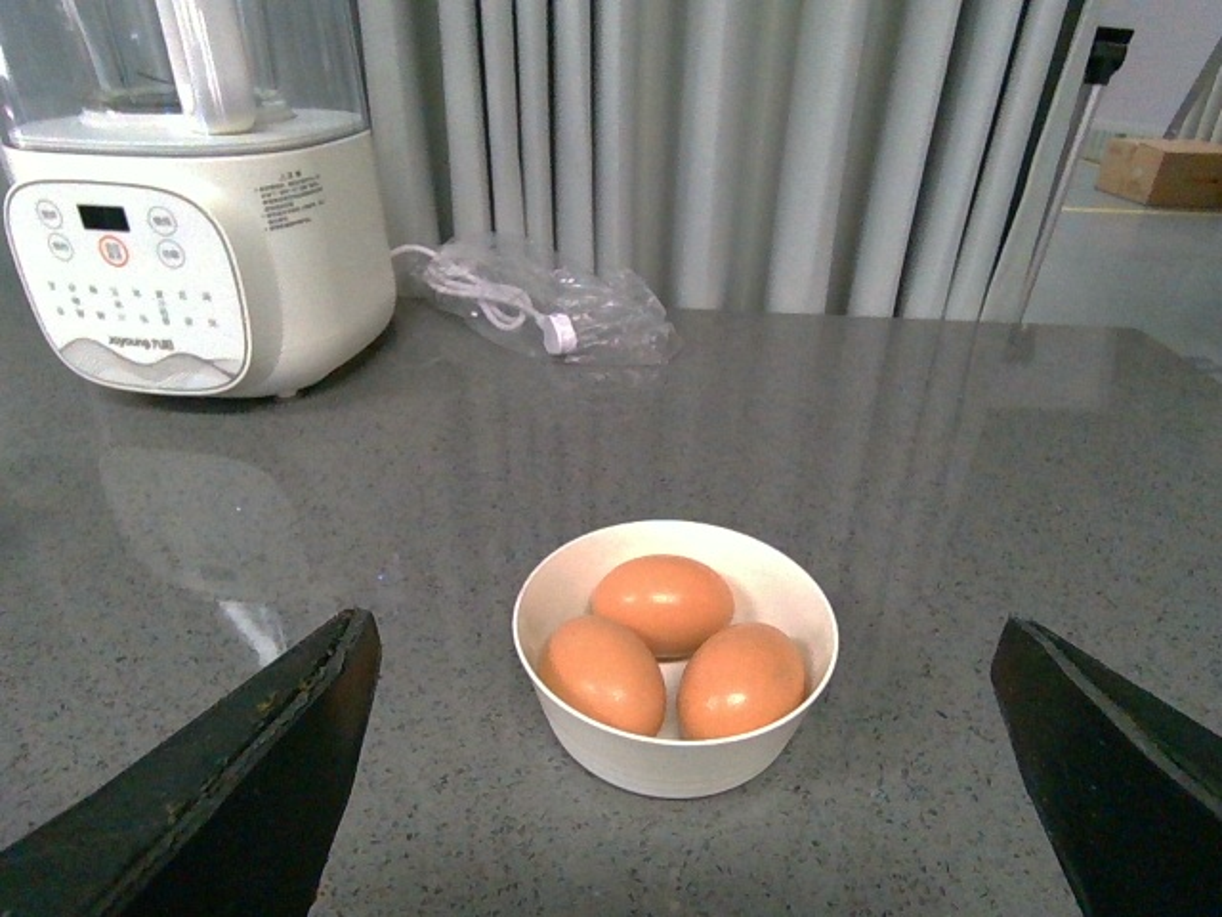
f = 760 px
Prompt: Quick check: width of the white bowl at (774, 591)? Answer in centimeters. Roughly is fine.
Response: 11

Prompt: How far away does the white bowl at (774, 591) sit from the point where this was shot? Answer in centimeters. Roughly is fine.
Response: 31

